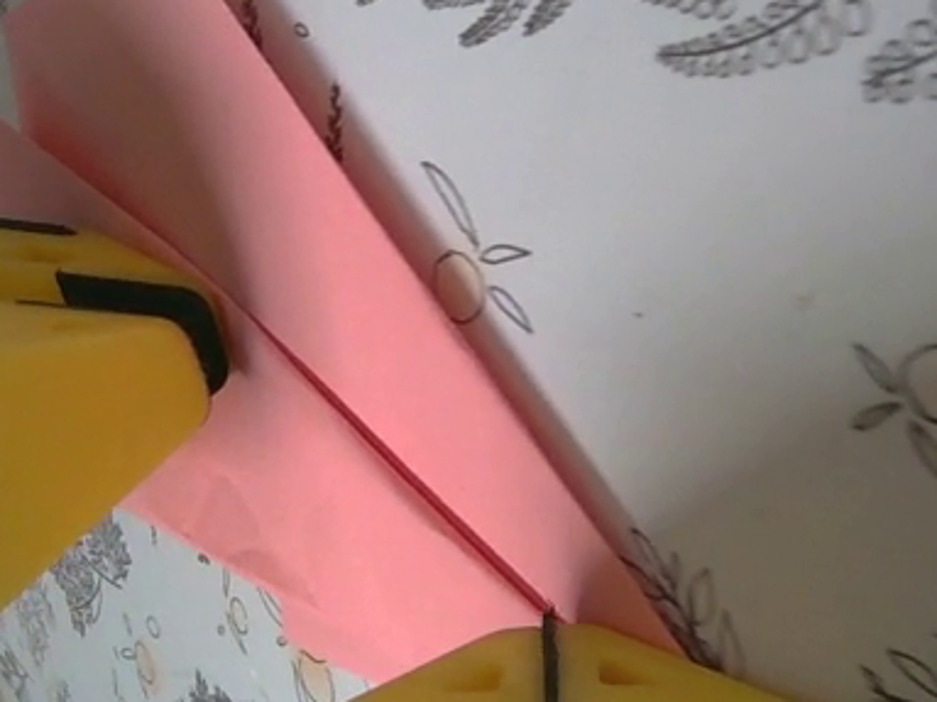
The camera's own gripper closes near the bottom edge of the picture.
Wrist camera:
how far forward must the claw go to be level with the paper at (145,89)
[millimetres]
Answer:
approx. 80 mm
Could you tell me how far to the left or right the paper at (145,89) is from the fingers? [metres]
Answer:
left 0.062 m
